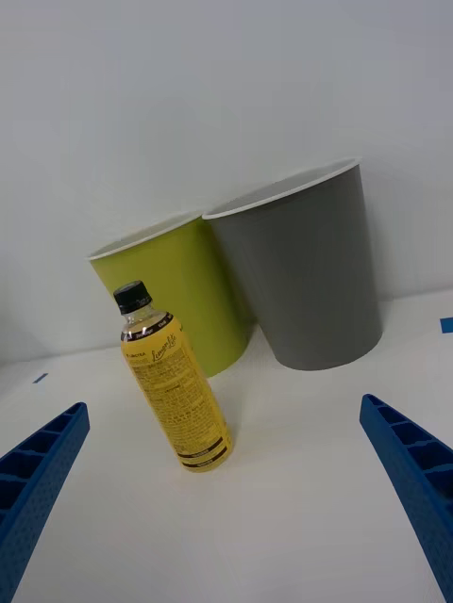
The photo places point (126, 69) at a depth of 543 mm.
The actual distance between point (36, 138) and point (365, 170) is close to 555 mm.
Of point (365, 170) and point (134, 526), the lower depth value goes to point (134, 526).
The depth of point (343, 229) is 405 mm.
